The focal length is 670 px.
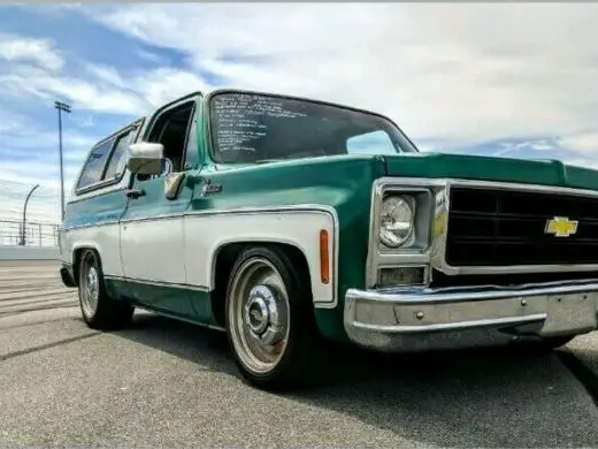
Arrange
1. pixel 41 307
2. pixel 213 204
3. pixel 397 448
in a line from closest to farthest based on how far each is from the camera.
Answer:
pixel 397 448 → pixel 213 204 → pixel 41 307

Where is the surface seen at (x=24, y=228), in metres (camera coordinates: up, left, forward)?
(-0.16, 11.04, 27.17)

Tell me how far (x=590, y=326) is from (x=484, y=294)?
2.61 ft

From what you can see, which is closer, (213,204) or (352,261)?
(352,261)

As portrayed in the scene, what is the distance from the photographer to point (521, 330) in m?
3.06

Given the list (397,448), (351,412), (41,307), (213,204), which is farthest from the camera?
(41,307)

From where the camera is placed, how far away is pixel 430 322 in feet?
9.24

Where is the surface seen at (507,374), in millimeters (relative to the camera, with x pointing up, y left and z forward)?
(-852, -1185, 3740)

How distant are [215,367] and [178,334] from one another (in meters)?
1.46

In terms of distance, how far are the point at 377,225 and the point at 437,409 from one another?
0.93 metres

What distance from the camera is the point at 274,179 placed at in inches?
135

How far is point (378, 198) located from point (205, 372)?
5.64 feet

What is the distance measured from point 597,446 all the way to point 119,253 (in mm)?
3824

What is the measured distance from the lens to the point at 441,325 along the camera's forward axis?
112 inches

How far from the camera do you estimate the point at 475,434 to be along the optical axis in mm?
2726

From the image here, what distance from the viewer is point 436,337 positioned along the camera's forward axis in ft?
9.34

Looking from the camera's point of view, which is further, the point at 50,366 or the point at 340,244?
the point at 50,366

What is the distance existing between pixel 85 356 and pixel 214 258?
1.42 metres

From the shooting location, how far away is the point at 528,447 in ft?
8.48

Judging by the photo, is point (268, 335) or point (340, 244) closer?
point (340, 244)

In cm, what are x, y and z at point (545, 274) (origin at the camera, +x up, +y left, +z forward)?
(-26, -128, 343)

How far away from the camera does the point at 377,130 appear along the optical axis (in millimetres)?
4972

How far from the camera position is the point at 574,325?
10.7 ft
